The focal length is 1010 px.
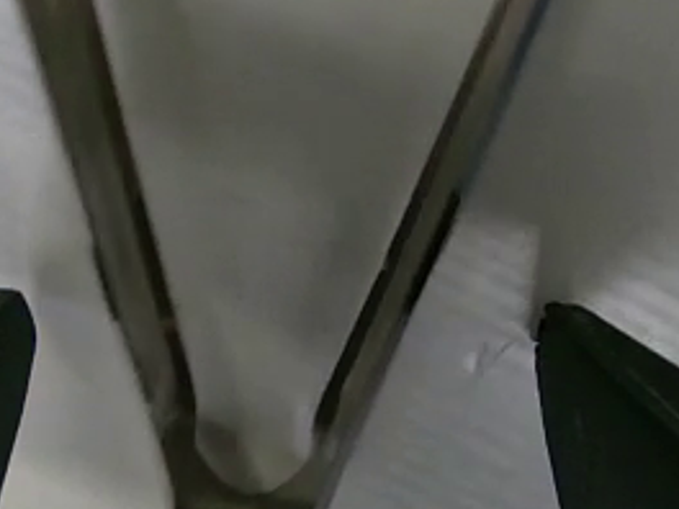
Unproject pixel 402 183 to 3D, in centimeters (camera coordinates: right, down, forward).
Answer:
(0.9, -1.0, 14.3)

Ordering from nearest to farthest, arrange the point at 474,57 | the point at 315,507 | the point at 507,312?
the point at 474,57 < the point at 507,312 < the point at 315,507

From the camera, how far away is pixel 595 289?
14.9cm

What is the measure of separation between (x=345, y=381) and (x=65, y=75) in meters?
0.064

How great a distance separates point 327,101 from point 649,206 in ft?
0.154

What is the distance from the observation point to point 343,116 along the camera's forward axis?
0.138m

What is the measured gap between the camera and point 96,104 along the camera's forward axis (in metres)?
0.140

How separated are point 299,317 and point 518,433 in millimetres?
41

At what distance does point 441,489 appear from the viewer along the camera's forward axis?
172mm

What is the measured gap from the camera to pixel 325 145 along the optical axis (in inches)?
5.52

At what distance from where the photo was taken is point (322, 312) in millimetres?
155

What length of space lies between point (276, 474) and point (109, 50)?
0.256 feet

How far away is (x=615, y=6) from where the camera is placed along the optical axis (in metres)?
0.127

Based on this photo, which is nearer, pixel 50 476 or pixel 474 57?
pixel 474 57

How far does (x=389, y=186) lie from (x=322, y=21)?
0.026 m

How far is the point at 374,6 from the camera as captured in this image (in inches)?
5.08

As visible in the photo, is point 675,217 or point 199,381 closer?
point 675,217

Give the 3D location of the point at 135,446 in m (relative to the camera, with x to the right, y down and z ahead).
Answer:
(-0.035, 0.032, 0.173)

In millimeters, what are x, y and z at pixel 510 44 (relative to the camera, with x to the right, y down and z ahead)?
(22, -27, 130)

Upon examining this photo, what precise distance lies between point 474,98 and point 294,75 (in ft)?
0.080

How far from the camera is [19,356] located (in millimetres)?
148

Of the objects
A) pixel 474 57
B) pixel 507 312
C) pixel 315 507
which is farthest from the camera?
pixel 315 507
